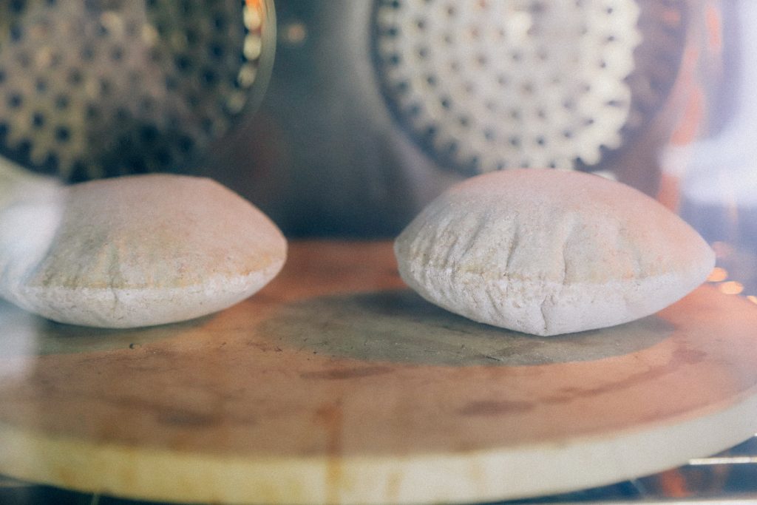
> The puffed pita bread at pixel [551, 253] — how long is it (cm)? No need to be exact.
Approximately 14 cm.
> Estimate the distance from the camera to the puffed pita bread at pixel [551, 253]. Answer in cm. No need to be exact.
Approximately 46 cm.
